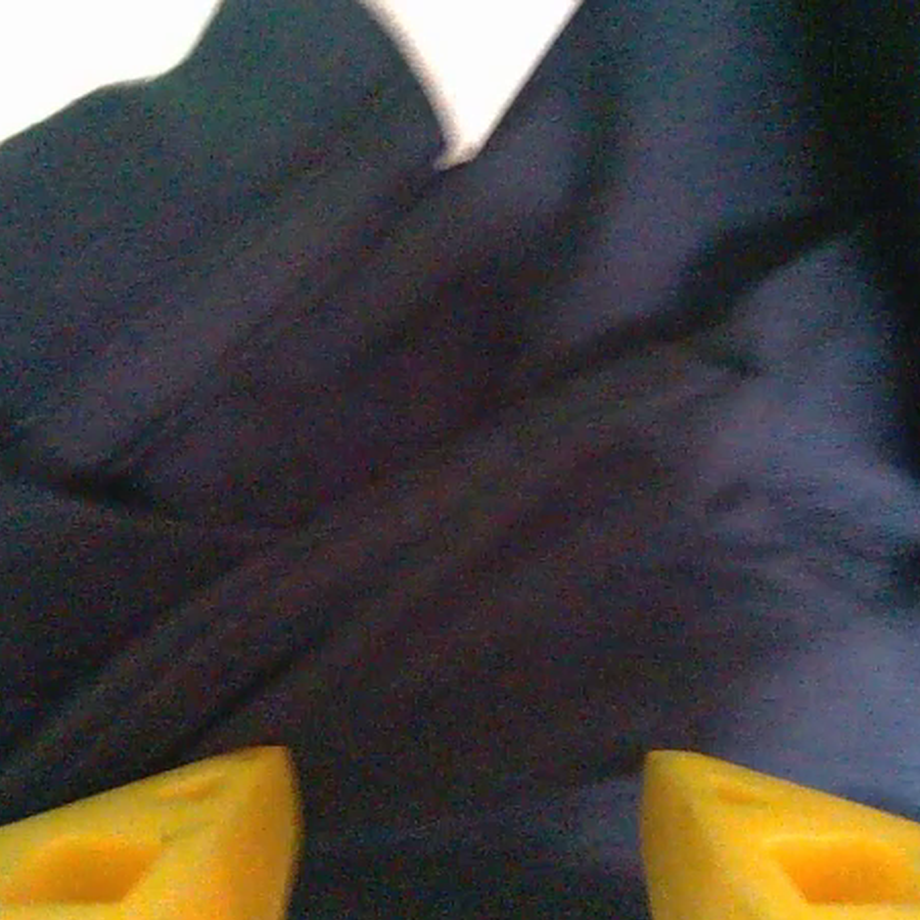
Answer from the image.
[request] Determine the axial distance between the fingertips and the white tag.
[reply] 39 millimeters
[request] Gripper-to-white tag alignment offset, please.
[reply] 1 millimeter right / 77 millimeters up
